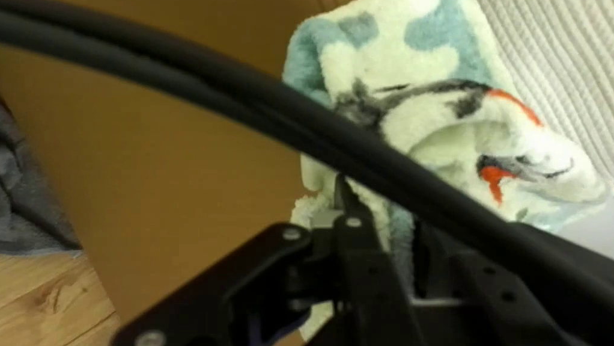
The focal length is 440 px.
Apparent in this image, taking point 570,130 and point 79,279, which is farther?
point 79,279

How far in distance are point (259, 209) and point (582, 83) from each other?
0.324 metres

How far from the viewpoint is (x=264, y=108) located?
0.089m

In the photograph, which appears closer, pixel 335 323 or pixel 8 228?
pixel 335 323

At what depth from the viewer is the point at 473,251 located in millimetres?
106

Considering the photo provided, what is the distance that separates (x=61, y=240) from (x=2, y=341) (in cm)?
17.0

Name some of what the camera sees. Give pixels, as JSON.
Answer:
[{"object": "armrest", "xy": [162, 189]}, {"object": "hamper", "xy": [583, 50]}, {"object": "smaller towel", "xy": [438, 108]}]

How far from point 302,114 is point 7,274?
79.3 cm

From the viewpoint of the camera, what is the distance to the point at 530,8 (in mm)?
405

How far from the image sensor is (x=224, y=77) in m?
0.087

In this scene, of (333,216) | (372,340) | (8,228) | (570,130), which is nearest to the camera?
(372,340)

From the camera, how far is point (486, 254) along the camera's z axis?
0.098 metres

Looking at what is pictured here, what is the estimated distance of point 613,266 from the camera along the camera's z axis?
109 mm

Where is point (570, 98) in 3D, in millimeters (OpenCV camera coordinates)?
(247, -70, 420)

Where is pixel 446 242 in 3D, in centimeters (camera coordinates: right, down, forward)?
(3.7, 1.9, 12.0)

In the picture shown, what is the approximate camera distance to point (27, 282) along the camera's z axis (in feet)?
2.336

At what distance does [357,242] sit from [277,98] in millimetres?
49

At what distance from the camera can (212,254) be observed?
0.351m
